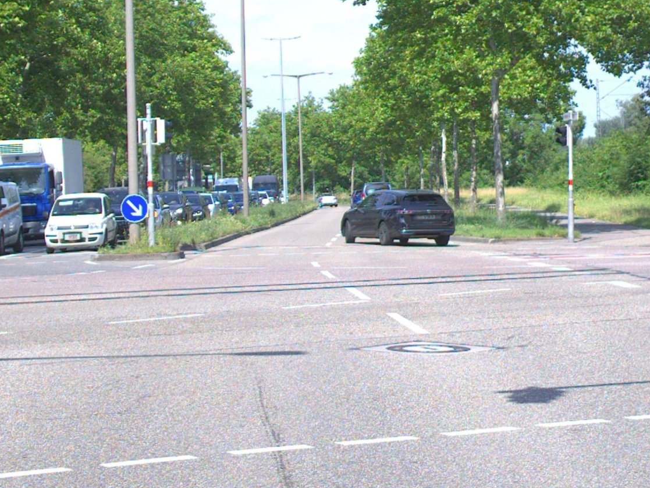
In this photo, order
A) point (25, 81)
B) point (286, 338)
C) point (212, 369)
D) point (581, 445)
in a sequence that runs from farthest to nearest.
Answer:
point (25, 81) → point (286, 338) → point (212, 369) → point (581, 445)

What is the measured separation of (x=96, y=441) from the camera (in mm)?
11279

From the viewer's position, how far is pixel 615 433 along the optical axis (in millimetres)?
11469

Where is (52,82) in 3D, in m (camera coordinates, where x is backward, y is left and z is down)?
(-78.66, 10.73, -6.31)

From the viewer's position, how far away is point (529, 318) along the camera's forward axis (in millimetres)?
20448

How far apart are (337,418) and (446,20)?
54.0 meters

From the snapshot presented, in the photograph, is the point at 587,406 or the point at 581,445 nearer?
the point at 581,445

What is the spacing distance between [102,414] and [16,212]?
40374 mm

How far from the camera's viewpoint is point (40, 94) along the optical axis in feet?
258

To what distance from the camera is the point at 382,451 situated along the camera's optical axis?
10.8m

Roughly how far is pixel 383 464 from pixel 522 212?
162ft

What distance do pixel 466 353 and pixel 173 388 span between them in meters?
3.62

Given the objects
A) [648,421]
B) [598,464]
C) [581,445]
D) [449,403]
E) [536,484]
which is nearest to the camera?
[536,484]

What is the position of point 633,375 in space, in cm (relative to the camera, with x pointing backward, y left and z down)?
(-1470, -228, 97)

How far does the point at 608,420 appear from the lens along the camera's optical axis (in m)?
12.1

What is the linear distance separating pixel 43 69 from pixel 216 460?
69143 mm

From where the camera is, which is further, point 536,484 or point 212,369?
point 212,369

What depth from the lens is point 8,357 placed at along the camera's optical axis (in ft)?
54.4

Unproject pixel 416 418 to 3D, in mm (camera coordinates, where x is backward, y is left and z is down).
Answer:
(-12203, -560, 1060)

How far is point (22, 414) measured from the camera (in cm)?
1259

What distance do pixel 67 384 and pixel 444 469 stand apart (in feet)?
15.8

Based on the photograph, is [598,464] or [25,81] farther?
[25,81]

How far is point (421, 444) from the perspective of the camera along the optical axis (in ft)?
36.3
